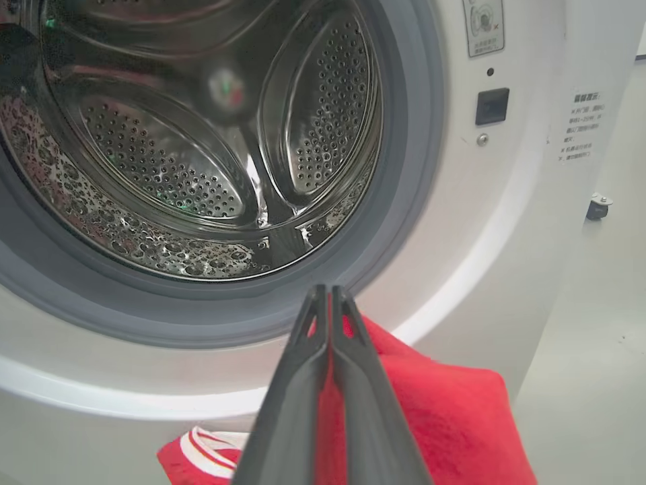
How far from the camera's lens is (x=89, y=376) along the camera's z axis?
0.893 ft

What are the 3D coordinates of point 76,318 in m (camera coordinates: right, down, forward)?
(-0.191, 0.059, 0.247)

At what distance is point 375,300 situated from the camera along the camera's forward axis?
293mm

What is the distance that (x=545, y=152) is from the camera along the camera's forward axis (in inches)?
9.02

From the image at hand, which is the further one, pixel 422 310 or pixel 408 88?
pixel 422 310

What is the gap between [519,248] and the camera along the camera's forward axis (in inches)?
10.85

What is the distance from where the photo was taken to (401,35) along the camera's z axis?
0.19 meters

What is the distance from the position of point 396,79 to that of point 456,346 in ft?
0.83

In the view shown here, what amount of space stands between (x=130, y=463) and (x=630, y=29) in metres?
0.54

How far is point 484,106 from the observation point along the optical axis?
0.716ft

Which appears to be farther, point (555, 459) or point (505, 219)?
point (555, 459)

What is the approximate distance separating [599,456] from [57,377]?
76.0 centimetres

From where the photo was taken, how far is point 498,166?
9.27 inches

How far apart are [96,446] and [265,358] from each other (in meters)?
0.19

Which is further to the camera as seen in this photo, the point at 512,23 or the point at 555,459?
the point at 555,459

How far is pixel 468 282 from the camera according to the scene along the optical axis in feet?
0.94

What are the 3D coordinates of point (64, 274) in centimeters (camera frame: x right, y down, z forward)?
(-19.4, 2.4, 24.0)

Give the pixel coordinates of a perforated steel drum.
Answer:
(182, 168)
